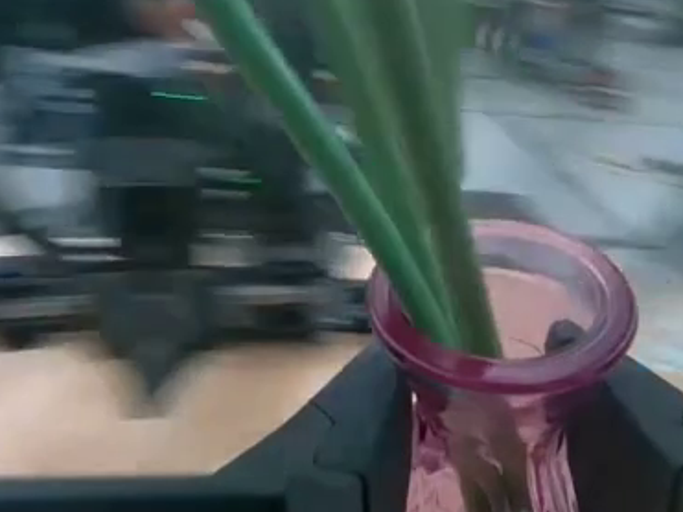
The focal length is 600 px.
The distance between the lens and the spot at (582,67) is 11.8 ft.
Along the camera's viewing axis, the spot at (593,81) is 11.7 ft out.
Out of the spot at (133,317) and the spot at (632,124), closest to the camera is the spot at (133,317).
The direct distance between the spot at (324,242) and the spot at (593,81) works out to 11.9 ft.
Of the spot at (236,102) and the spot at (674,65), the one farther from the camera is the spot at (674,65).
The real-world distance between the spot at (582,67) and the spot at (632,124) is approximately 1.6 ft.
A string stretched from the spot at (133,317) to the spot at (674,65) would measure 12.5 ft.
